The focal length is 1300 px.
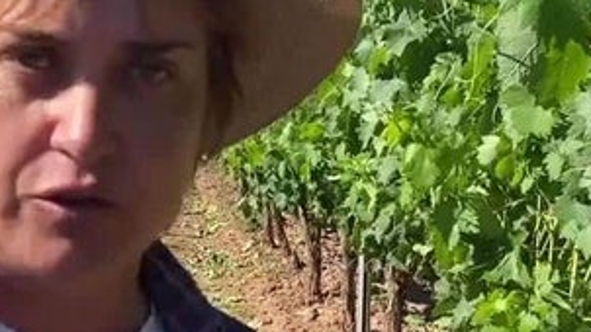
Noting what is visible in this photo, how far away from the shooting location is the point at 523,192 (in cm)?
392

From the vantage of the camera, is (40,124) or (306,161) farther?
(306,161)

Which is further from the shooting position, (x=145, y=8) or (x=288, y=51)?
(x=288, y=51)

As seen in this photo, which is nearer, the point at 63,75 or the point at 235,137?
the point at 63,75

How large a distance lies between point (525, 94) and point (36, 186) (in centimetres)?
198

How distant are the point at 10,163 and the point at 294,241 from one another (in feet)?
43.1

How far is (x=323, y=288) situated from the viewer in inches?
461

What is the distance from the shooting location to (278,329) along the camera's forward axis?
10.0m

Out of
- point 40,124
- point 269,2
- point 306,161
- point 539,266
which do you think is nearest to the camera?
point 40,124

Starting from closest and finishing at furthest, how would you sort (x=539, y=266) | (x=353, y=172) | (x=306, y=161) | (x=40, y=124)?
(x=40, y=124), (x=539, y=266), (x=353, y=172), (x=306, y=161)

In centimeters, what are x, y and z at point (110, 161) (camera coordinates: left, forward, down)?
(18, 126, 0)

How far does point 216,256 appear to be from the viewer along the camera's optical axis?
1403 centimetres

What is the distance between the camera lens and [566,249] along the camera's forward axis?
13.0 ft

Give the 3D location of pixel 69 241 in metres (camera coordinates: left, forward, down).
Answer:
(0.22, 1.26, 0.07)

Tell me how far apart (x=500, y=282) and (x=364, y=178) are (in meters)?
3.02

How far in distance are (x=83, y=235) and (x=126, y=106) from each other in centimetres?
13

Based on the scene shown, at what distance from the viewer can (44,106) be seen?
1.25 metres

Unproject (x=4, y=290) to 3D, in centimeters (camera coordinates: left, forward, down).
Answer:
(31, 136, 13)

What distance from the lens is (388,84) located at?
635 centimetres

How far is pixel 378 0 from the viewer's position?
6.89 m

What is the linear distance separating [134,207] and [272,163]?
1054 cm

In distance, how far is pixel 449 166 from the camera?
14.4ft

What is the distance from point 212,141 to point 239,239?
14.2 m
